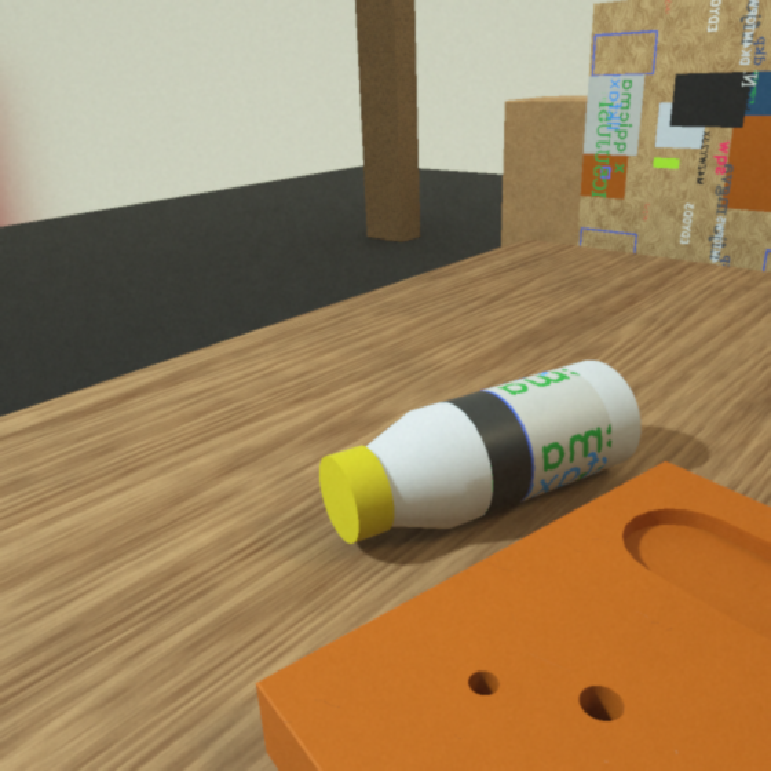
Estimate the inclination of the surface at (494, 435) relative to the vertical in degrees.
45

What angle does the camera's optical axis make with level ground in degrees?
24

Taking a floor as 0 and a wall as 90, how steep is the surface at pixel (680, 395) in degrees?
0

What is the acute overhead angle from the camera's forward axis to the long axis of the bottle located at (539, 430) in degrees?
62

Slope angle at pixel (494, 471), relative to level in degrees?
75

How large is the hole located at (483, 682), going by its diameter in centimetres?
0.7

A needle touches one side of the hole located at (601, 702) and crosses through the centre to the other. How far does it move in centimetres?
1.0

